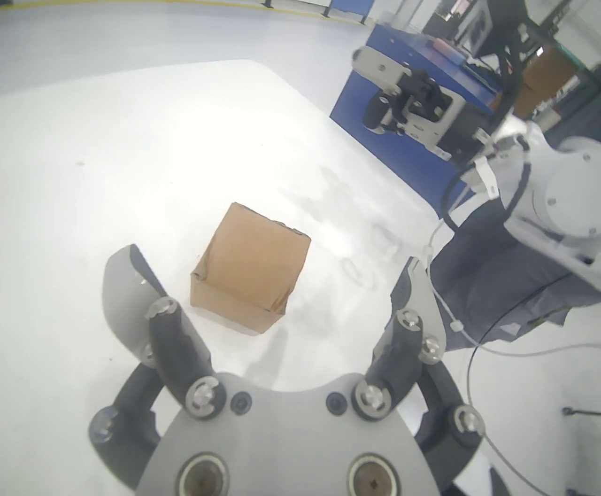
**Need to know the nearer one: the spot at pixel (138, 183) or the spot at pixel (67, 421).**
The spot at pixel (67, 421).

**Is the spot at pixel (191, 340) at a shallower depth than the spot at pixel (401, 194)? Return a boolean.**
True

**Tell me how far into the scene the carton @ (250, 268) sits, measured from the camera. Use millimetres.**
Roughly 178 mm.

